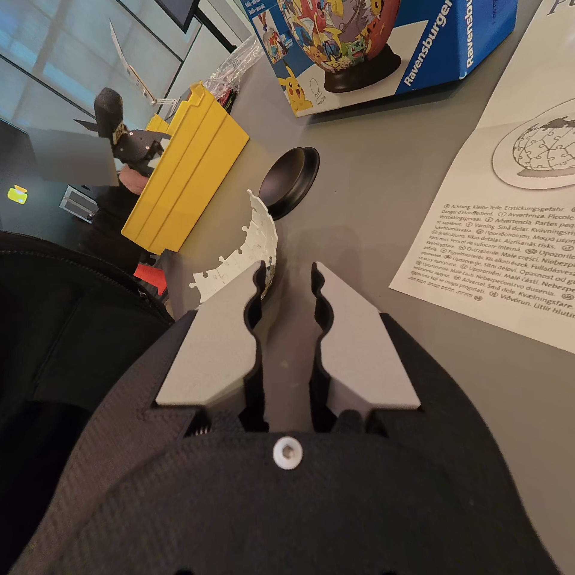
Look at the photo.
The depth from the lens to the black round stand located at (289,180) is 9.8 inches.
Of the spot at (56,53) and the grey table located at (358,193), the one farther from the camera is the spot at (56,53).
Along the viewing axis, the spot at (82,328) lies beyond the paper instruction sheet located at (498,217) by 5.5 inches.
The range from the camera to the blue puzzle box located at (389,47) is 6.2 inches.
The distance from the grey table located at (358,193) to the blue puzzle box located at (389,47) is 3.5 inches.
